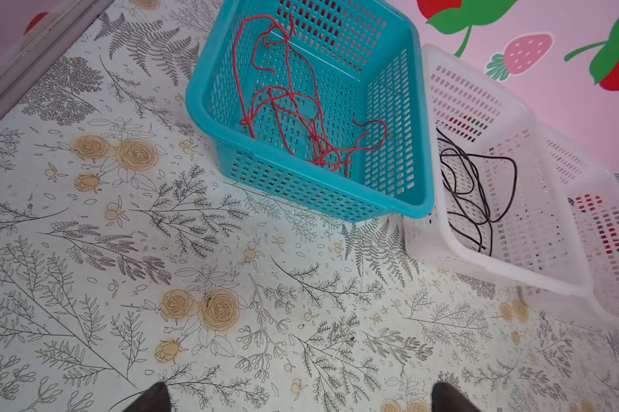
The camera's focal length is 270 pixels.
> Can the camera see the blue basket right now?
yep
